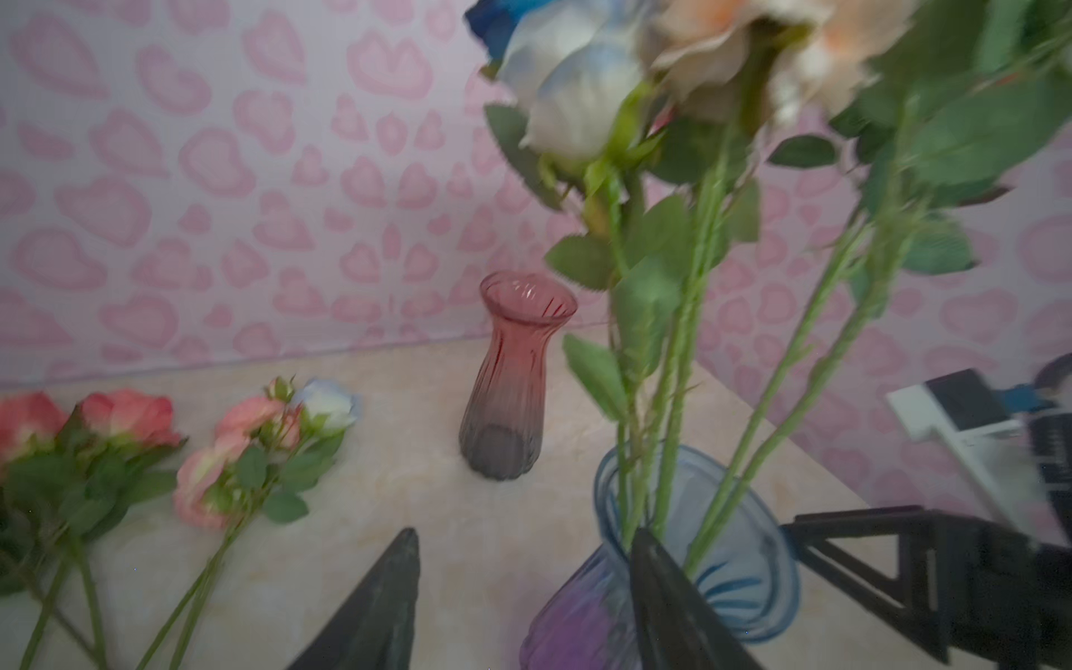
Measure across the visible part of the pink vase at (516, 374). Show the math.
Real size ≈ 22.2 cm
Edge pixels: (502, 479), (531, 274)
Size in pixels = sqrt((531 - 502)^2 + (479 - 274)^2) = 207 px
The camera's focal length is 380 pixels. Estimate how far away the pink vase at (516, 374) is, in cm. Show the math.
Distance = focal length * real size / size in pixels = 380 * 22.2 / 207 = 40.8 cm
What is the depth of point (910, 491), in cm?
54.3
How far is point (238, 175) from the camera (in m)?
0.451
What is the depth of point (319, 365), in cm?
55.2
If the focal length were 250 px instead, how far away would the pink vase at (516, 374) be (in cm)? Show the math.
Distance = focal length * real size / size in pixels = 250 * 22.2 / 207 = 26.8 cm
